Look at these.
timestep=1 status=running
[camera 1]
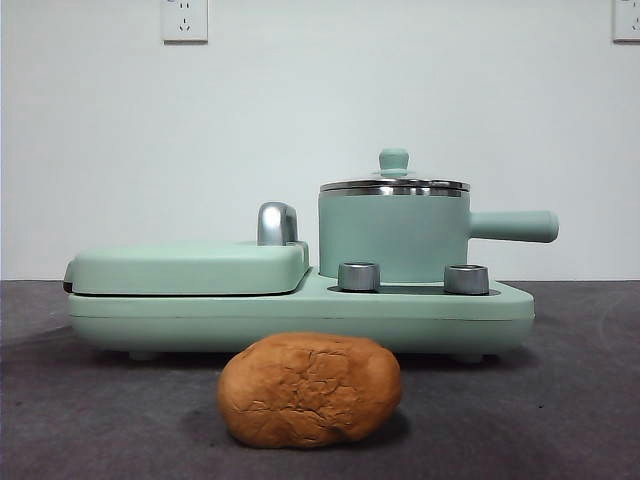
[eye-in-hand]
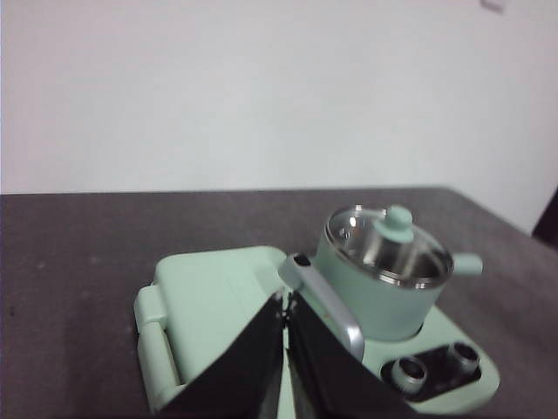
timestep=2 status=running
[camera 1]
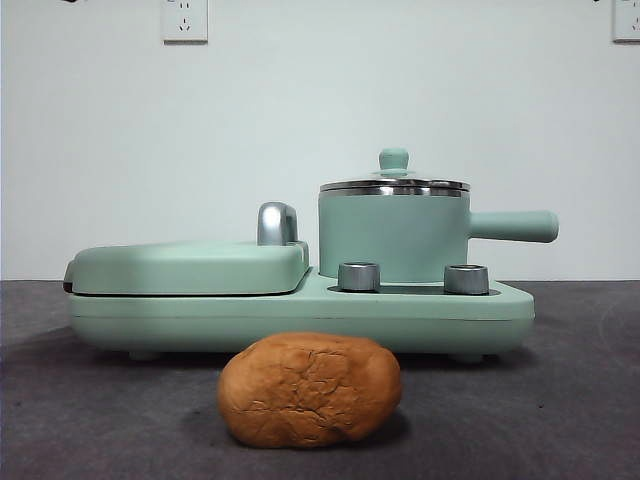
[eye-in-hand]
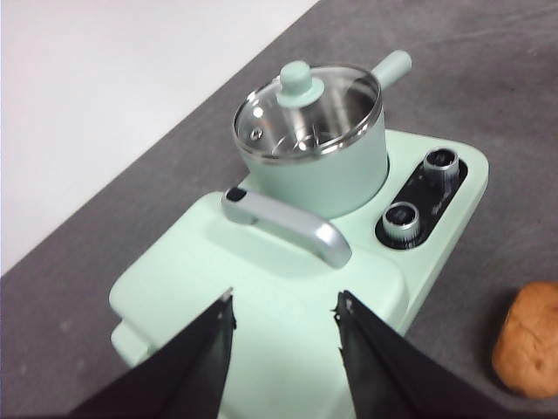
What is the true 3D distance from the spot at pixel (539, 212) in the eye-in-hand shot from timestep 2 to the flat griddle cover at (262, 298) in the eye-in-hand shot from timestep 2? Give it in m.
The real-world distance between the spot at pixel (539, 212) in the eye-in-hand shot from timestep 2 and the flat griddle cover at (262, 298) in the eye-in-hand shot from timestep 2 is approximately 0.300 m.
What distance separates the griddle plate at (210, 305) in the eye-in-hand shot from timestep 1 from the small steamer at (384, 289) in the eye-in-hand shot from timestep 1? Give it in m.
The distance from the griddle plate at (210, 305) in the eye-in-hand shot from timestep 1 to the small steamer at (384, 289) in the eye-in-hand shot from timestep 1 is 0.182 m.
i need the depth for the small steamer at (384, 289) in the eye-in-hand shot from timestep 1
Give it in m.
The small steamer at (384, 289) in the eye-in-hand shot from timestep 1 is at a depth of 0.421 m.
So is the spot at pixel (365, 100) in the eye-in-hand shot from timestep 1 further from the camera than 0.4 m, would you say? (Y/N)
Y
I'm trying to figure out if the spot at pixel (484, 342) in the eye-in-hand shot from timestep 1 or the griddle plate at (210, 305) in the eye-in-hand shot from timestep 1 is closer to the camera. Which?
Measured from the camera, the closer of the spot at pixel (484, 342) in the eye-in-hand shot from timestep 1 and the griddle plate at (210, 305) in the eye-in-hand shot from timestep 1 is the griddle plate at (210, 305) in the eye-in-hand shot from timestep 1.
